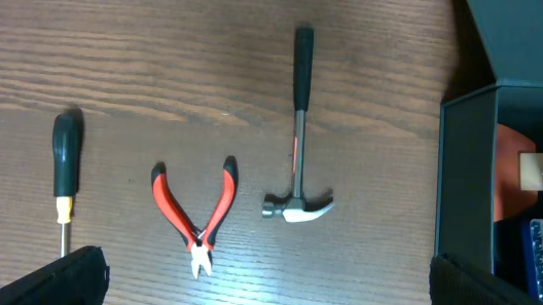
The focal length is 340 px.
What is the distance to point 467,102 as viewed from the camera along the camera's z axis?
0.896 ft

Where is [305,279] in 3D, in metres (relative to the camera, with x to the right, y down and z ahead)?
(0.032, 0.118, 0.311)

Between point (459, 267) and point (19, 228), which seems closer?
point (459, 267)

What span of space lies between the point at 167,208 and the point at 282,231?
0.11m

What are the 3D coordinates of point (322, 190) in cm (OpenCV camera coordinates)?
(4.8, 3.6, 31.5)

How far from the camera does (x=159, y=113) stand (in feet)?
1.04

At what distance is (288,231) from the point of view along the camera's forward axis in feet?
1.03

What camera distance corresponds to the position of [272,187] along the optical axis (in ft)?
1.03

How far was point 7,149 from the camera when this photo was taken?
315 millimetres

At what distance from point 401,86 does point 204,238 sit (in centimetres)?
23.5

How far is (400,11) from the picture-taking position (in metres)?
0.32

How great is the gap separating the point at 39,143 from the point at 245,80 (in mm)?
206

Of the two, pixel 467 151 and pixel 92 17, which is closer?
pixel 467 151

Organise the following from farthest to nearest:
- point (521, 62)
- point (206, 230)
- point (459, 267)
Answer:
point (206, 230) > point (521, 62) > point (459, 267)

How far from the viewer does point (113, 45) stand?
12.64 inches

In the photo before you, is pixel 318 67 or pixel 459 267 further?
pixel 318 67

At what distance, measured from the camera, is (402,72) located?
0.32 meters

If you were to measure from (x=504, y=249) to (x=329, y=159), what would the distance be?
176 millimetres

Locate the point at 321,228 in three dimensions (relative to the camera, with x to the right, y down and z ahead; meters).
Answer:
(0.047, 0.071, 0.313)

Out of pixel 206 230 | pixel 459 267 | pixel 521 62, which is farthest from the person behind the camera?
pixel 206 230

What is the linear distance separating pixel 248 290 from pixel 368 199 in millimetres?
140

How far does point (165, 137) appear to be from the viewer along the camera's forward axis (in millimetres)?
317

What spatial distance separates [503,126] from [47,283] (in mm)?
349
